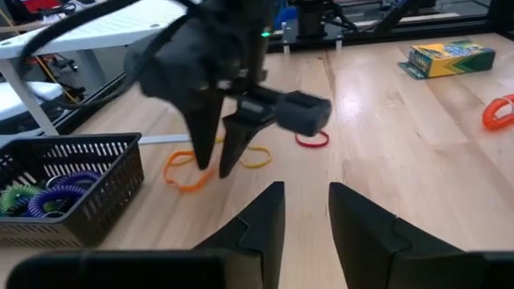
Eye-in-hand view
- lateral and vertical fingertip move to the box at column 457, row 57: 246 mm right, 38 mm up
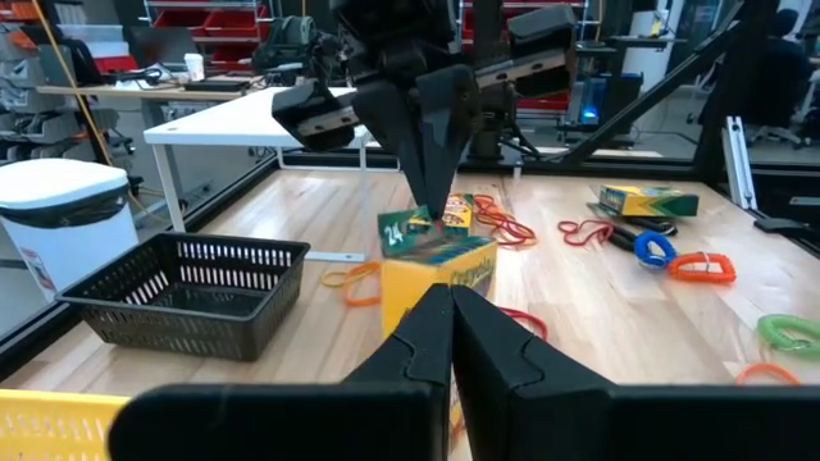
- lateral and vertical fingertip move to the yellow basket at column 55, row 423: 197 mm left, 111 mm down
